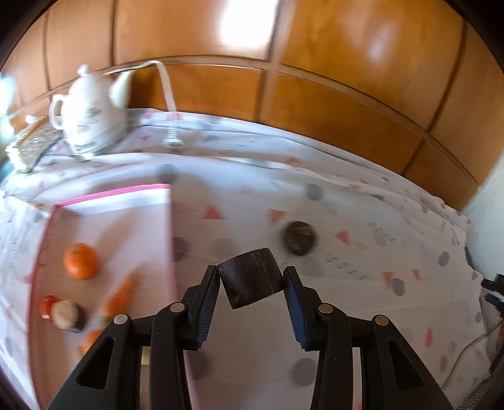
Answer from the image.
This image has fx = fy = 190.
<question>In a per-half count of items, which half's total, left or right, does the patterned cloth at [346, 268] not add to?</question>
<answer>left</answer>
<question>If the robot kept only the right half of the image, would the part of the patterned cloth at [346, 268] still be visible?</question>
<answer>yes</answer>
